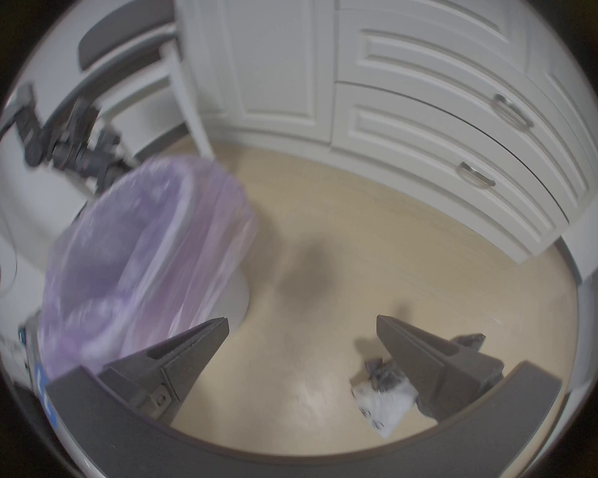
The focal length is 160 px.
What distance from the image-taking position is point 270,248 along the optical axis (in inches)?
14.20

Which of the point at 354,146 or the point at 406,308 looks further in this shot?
the point at 354,146

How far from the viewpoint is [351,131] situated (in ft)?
1.226

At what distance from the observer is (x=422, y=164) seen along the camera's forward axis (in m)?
0.329

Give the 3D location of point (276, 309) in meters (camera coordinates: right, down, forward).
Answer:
(-0.042, 0.134, 0.290)

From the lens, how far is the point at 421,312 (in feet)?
0.862

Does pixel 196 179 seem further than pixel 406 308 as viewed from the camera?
No

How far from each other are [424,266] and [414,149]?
11.28 inches

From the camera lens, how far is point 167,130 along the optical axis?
69.7 cm

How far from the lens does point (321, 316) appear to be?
28.0 cm

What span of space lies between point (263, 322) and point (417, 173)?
0.515m

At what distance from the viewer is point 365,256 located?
13.32 inches

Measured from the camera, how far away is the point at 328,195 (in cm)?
43.9

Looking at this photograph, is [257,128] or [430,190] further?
[257,128]

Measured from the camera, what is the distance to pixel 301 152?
1.739ft

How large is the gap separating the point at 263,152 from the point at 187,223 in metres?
0.598

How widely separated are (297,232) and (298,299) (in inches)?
6.04

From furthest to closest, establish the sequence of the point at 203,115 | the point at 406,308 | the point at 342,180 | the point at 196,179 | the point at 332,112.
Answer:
1. the point at 203,115
2. the point at 342,180
3. the point at 332,112
4. the point at 406,308
5. the point at 196,179

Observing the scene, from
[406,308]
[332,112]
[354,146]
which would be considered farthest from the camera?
[354,146]

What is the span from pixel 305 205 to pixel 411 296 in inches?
13.08

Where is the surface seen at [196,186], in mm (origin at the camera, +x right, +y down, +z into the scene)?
(-83, -43, 115)

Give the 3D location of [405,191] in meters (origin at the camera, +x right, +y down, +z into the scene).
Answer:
(0.328, -0.145, 0.427)

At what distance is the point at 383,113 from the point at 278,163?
36.6 centimetres
